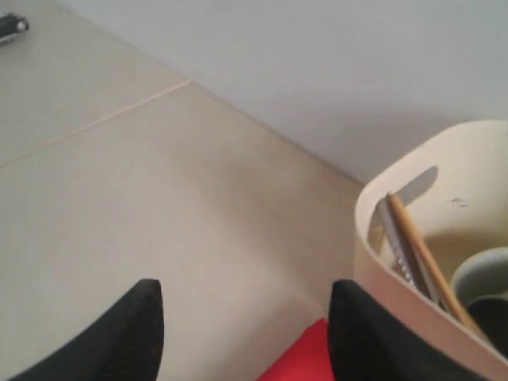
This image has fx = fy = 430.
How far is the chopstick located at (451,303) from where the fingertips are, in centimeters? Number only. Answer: 17.0
